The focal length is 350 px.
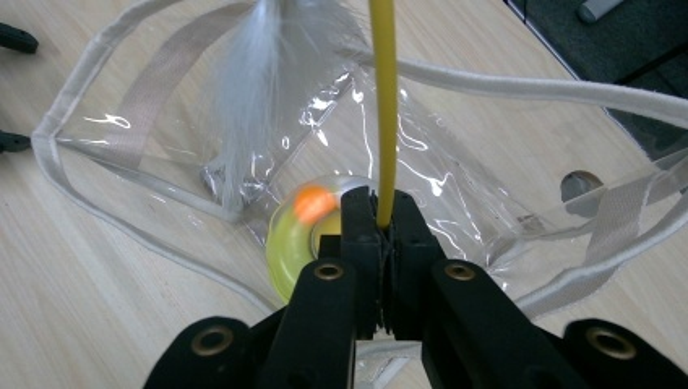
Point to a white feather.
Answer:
[247,89]

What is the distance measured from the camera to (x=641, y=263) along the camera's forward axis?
34.1 cm

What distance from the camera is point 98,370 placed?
28.6 centimetres

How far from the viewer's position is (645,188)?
162 mm

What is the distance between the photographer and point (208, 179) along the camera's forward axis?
1.041ft

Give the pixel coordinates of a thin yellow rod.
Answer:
(383,104)

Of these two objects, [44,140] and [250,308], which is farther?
[250,308]

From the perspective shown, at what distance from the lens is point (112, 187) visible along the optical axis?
314 mm

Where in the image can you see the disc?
(289,247)

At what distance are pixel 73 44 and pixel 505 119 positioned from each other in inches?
16.92

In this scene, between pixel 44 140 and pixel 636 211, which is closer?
pixel 636 211

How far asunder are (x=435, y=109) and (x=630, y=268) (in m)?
0.24

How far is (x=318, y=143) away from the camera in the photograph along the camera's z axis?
1.098ft

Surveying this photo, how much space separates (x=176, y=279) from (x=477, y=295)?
0.30 metres

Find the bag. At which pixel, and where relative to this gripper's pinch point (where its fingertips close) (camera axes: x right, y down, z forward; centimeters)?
[455,187], offset (9.8, -1.3, 22.6)

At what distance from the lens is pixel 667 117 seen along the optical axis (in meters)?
0.14

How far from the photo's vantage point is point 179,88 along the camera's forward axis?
1.094 feet

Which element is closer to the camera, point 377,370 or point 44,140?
point 44,140

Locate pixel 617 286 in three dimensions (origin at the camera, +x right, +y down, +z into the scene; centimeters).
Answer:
(26.2, 8.8, 33.5)

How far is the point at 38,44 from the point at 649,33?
1610 millimetres

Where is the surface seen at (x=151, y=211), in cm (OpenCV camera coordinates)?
(-17.0, 1.5, 31.2)
